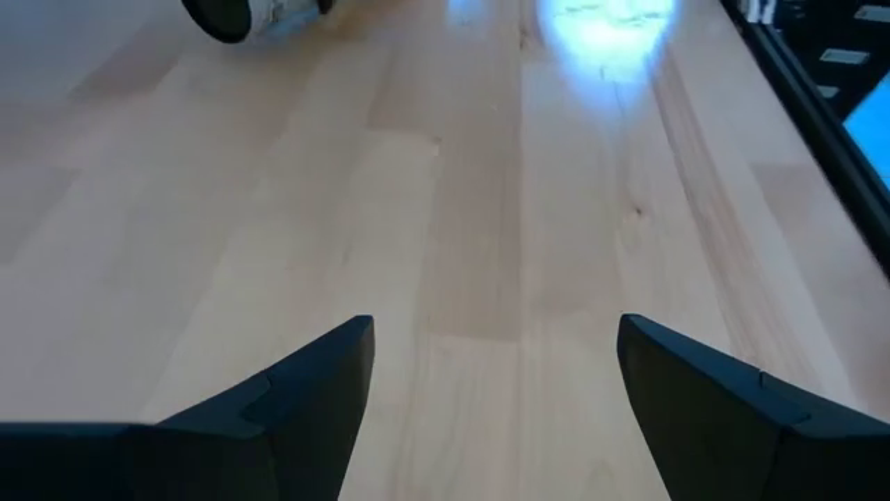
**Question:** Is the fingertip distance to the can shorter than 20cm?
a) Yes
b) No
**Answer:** b

